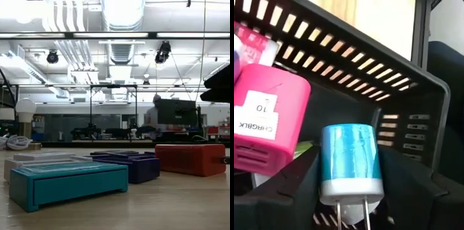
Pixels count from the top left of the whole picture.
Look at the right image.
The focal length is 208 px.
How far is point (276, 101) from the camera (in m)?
0.084
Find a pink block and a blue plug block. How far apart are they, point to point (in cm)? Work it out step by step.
Pink block: at (260, 121), depth ≈ 7.8 cm
Blue plug block: at (349, 150), depth ≈ 9.4 cm
Offset in the image plane ≈ 3.7 cm
Depth offset = 9.4 - 7.8 = 1.6 cm
Total distance = √(offset in the image plane² + depth offset²) = √(3.7² + 1.6²) = 4.0 cm
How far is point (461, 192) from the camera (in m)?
0.060
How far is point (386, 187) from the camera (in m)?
0.094
